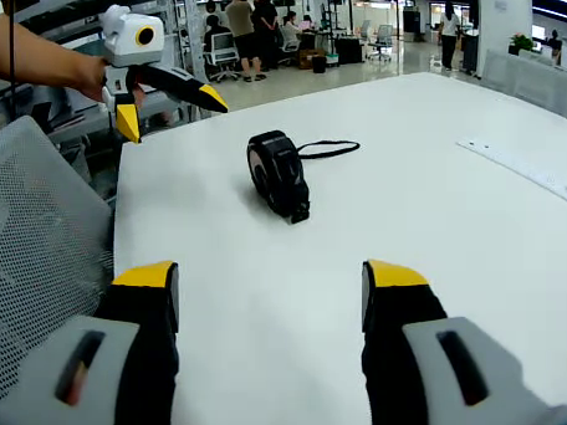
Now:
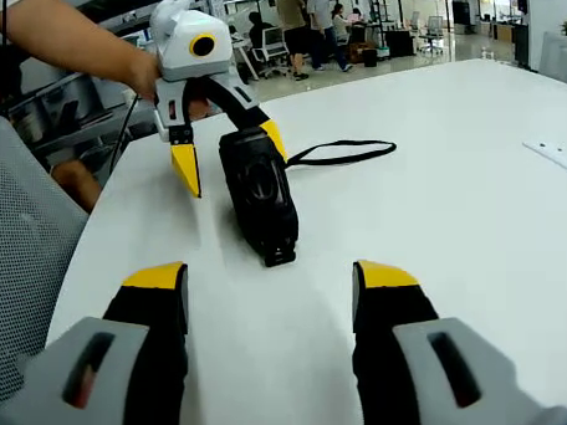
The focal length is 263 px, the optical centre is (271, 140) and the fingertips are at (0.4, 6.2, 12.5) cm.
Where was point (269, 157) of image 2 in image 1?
[292, 150]
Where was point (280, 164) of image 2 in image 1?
[297, 155]
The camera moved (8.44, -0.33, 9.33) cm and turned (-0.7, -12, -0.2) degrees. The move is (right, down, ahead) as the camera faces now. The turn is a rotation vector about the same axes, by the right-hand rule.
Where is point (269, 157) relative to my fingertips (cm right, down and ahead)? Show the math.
In image 1: (292, 150)
Lens distortion: small
Without the rotation = (292, 150) rotated by (0.7, 12, 0.2) degrees = (349, 147)
Parallax in x = 349 - 269 = 80 px
Pixels from centre = 349 - 271 = 78 px
Depth = (focal length · move right - pixels from centre · move ahead) / parallax = (263 · 8.44 - 78 · 9.33) / 80 = (2219.72 - 727.74) / 80 = 1491.98 / 80 = 18.6 cm
Right of the camera = (x - centre x) · depth / focal length = (269 - 271) · 18.6 / 263 = -0.1 cm
Down from the camera = (y - centre y) · depth / focal length = (157 - 140) · 18.6 / 263 = 1.2 cm
From the fingertips = (right, down, depth) - fingertips = (-0.1, 1.2, 18.6) - (0.4, 6.2, 12.5) = (-0.5, -5.0, 6.1) cm
Would closing now pinch that exact spot? no
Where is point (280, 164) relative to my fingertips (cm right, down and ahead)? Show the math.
In image 1: (297, 155)
Lens distortion: small
Without the rotation = (297, 155) rotated by (0.7, 12, 0.2) degrees = (355, 153)
Parallax in x = 355 - 280 = 75 px
Pixels from centre = 355 - 271 = 84 px
Depth = (focal length · move right - pixels from centre · move ahead) / parallax = (263 · 8.44 - 84 · 9.33) / 75 = (2219.72 - 783.72) / 75 = 1436 / 75 = 19.1 cm
Right of the camera = (x - centre x) · depth / focal length = (280 - 271) · 19.1 / 263 = 0.7 cm
Down from the camera = (y - centre y) · depth / focal length = (164 - 140) · 19.1 / 263 = 1.7 cm
From the fingertips = (right, down, depth) - fingertips = (0.7, 1.7, 19.1) - (0.4, 6.2, 12.5) = (0.3, -4.5, 6.6) cm
Would closing now pinch that exact spot? no
